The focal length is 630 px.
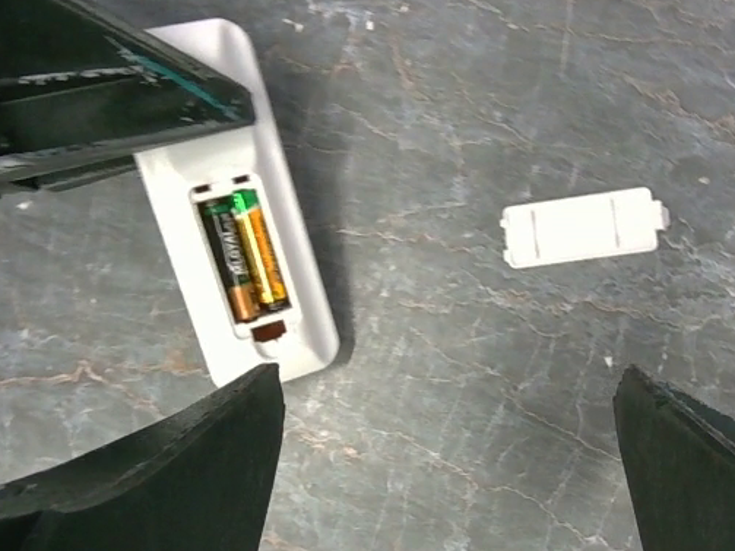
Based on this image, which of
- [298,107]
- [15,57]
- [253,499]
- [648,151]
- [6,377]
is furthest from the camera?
[6,377]

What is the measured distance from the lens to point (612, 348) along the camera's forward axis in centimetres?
22.6

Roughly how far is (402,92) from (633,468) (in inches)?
7.13

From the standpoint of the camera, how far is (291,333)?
24.0 cm

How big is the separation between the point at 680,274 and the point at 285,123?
170mm

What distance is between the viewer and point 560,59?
24.1 cm

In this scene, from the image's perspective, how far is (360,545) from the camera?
0.826ft

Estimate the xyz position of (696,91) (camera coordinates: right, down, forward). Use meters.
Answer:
(0.122, -0.069, 0.223)

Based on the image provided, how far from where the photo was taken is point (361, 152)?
264 mm

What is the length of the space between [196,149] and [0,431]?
178 mm

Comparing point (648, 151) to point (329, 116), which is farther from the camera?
point (329, 116)

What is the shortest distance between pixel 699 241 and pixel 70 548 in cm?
21.8

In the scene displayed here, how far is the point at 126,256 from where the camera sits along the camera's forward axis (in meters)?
0.295

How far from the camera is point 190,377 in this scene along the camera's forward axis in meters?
0.281

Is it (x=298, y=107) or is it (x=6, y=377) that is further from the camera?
(x=6, y=377)

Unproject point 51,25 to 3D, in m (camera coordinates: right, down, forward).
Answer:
(-0.094, -0.075, 0.208)

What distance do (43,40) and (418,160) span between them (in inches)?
5.09

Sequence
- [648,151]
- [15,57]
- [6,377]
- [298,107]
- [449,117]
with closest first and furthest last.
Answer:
1. [15,57]
2. [648,151]
3. [449,117]
4. [298,107]
5. [6,377]

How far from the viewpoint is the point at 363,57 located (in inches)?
10.49

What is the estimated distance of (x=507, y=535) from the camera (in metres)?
0.234

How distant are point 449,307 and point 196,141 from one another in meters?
0.109

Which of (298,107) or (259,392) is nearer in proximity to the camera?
(259,392)

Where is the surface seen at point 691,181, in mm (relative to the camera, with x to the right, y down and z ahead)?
(120, -35, 222)
